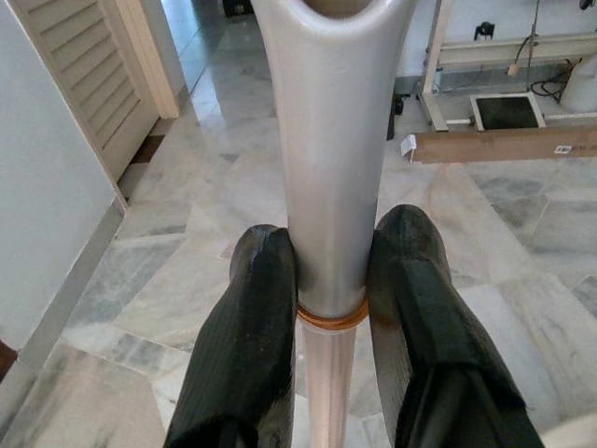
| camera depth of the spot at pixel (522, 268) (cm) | 99.6 |
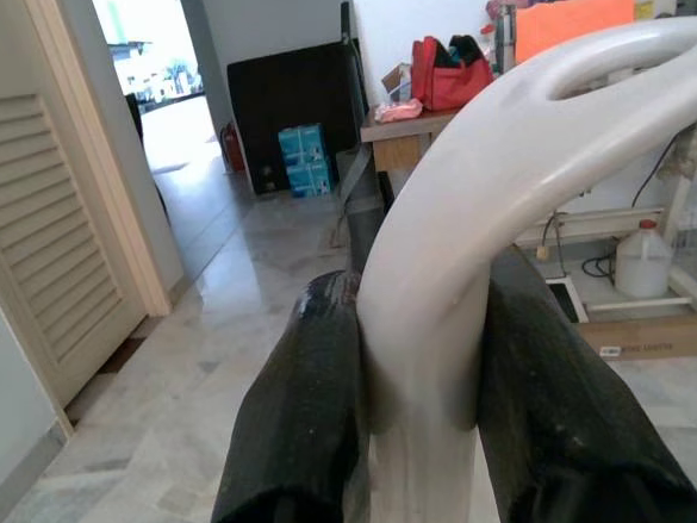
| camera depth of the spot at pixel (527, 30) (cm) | 114.5 |
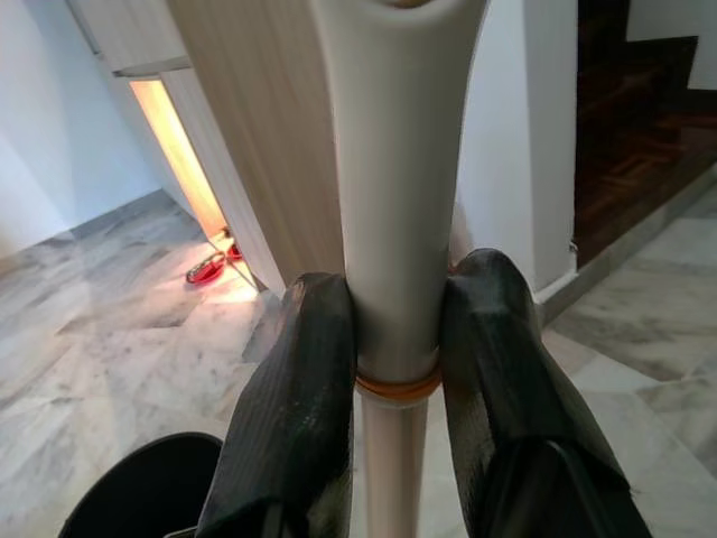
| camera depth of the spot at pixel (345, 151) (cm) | 7.3 |
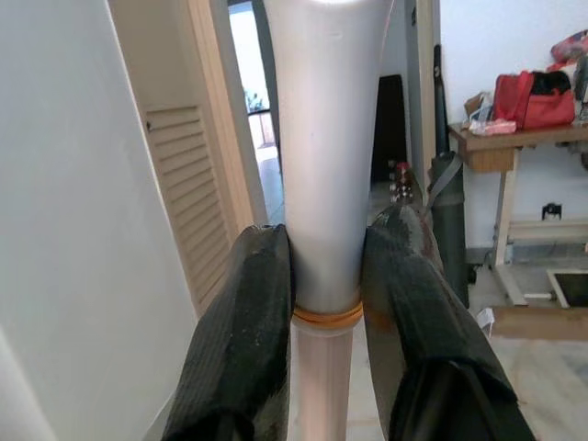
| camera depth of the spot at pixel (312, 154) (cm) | 7.8 |
